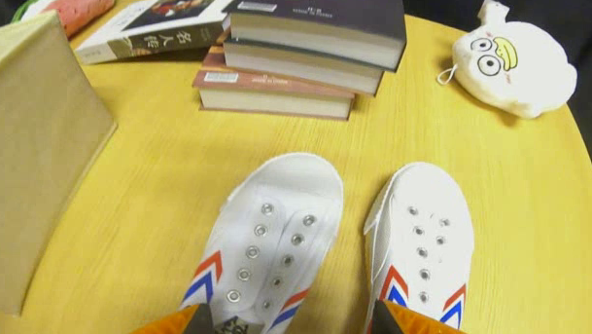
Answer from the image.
### Need the farther of the white plush toy at (514, 65) and point (75, 234) from the camera. Use a full sentence.
For the white plush toy at (514, 65) versus point (75, 234), the deeper object is the white plush toy at (514, 65).

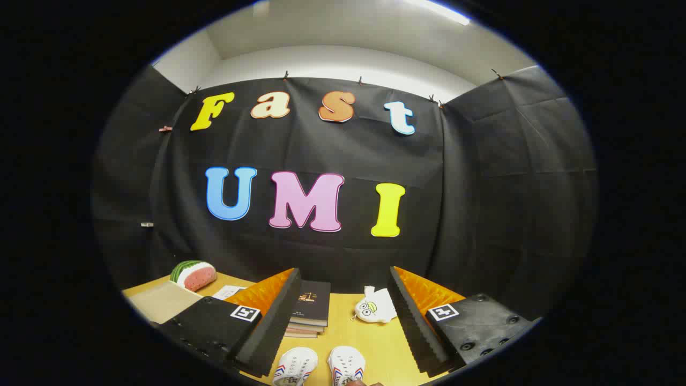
### Need the farther of the small white plush toy at (375, 308) and point (433, 175) from the camera. Use a full sentence.
For the small white plush toy at (375, 308) versus point (433, 175), the deeper object is point (433, 175).

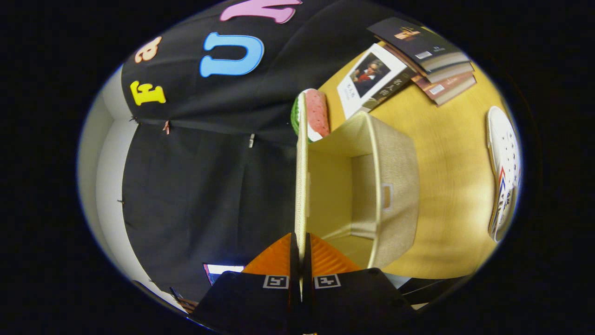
### Need the farther of point (245, 92) and point (183, 171) from the camera. Use a full sentence.
For point (245, 92) versus point (183, 171), the deeper object is point (183, 171).

